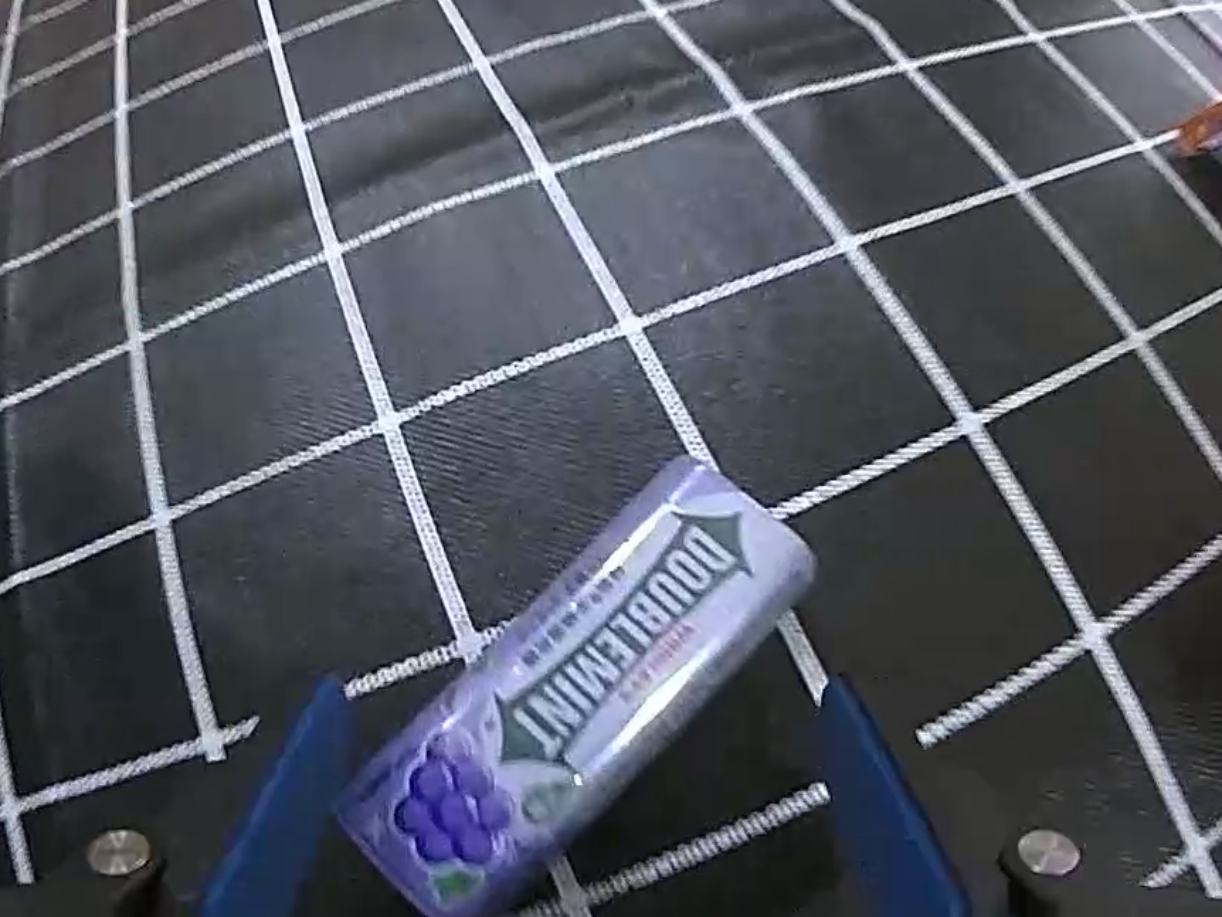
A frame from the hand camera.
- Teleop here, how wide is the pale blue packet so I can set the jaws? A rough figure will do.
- about 1 in
